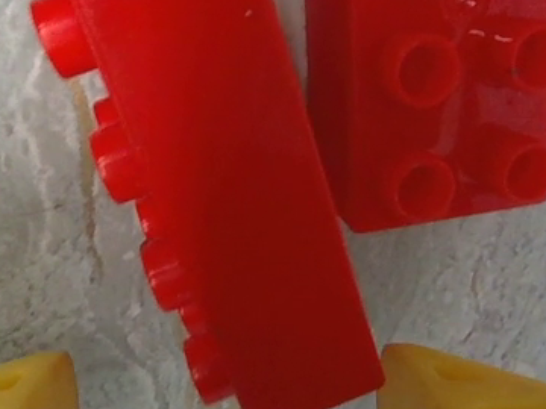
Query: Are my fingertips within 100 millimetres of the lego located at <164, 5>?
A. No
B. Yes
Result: B
